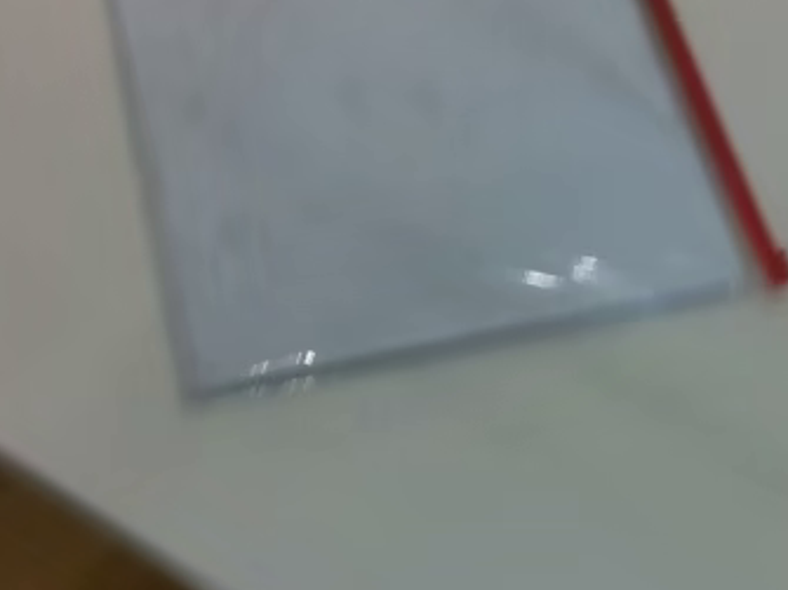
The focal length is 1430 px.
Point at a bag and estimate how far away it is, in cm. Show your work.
Location: (391, 130)
Edge pixels: (134, 137), (682, 32)
Apparent span = sqrt((682 - 134)^2 + (137 - 32)^2) = 558 px
Physical span: about 23.3 cm
Distance = focal length * physical span / apparent span = 1430 * 23.3 / 558 = 59.7 cm
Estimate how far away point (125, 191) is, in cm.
55.9
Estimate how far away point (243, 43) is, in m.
0.596
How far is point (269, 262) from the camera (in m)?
0.548
